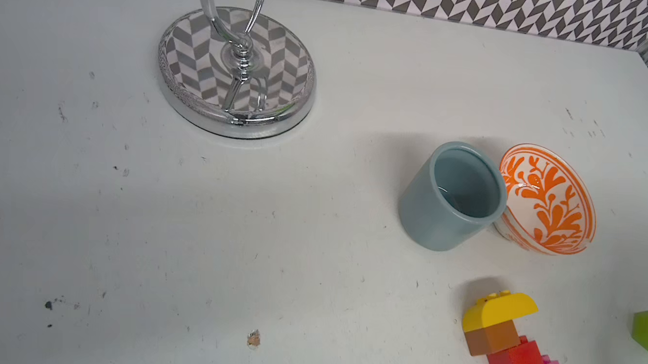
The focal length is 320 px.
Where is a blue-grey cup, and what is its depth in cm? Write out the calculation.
Position in the image: (452, 215)
Edge pixels: (419, 243), (488, 158)
Apparent size = sqrt((488 - 419)^2 + (243 - 158)^2) = 109 px
Actual size ≈ 9.7 cm
Depth = focal length * actual size / apparent size = 320 * 9.7 / 109 = 28.5 cm
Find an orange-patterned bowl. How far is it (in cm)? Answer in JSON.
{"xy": [547, 221], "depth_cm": 36.6}
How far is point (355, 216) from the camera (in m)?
0.313
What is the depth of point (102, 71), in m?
0.294
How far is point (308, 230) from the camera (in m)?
0.293
